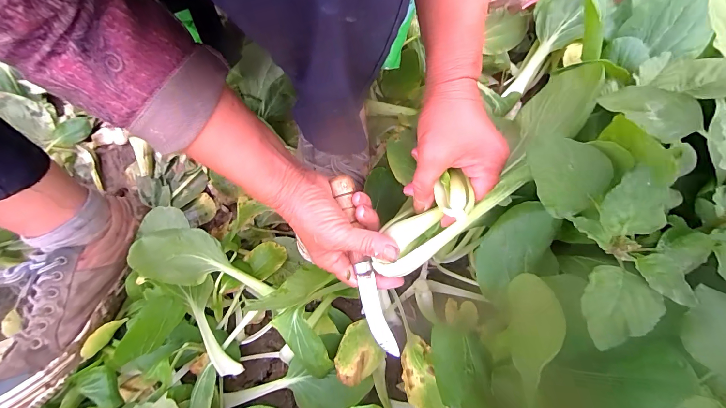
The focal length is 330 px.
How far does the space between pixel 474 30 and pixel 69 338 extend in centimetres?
47.7

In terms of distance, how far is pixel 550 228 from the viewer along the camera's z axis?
0.826 feet

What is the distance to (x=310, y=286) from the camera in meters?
0.351

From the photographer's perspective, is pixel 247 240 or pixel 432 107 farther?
pixel 247 240

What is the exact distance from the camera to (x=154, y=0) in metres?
0.247

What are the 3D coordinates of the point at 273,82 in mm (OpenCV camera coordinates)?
(-135, -183, 498)

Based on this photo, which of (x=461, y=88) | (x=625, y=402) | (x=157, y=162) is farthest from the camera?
(x=157, y=162)

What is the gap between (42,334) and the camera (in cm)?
32.7

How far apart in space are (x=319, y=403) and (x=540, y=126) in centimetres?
33.8

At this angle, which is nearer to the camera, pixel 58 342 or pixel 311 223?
pixel 311 223

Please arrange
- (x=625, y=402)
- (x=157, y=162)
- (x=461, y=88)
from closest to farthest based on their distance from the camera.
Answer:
(x=625, y=402), (x=461, y=88), (x=157, y=162)

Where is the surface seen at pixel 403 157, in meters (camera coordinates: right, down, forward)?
(0.046, -0.052, 0.375)

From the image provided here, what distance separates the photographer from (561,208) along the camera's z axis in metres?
0.209

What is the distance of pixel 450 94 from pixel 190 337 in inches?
14.51

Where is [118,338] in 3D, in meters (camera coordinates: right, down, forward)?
(-0.270, 0.148, 0.366)

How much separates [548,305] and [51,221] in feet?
1.472

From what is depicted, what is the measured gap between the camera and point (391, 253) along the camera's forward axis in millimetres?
281

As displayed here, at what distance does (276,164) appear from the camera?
0.935ft

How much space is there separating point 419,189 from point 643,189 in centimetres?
14.6

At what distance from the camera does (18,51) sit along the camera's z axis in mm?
203

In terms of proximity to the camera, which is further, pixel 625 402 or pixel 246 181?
pixel 246 181

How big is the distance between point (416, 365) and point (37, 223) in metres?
0.402

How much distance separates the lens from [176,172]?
1.594 ft
